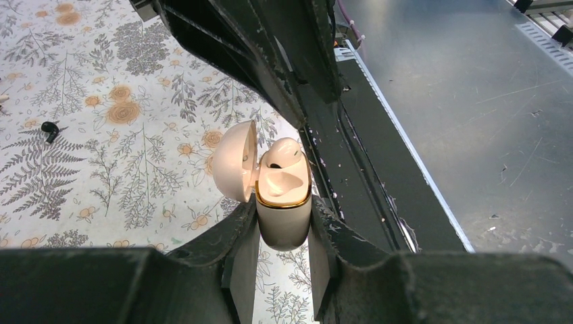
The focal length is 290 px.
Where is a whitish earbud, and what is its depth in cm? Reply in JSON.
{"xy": [285, 153], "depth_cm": 13.1}
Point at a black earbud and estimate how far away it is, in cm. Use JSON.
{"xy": [51, 128], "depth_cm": 37.9}
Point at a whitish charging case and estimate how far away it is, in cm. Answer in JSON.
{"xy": [281, 185], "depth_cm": 11.9}
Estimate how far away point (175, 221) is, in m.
0.33
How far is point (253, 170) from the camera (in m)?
0.12
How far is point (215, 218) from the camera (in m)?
0.33
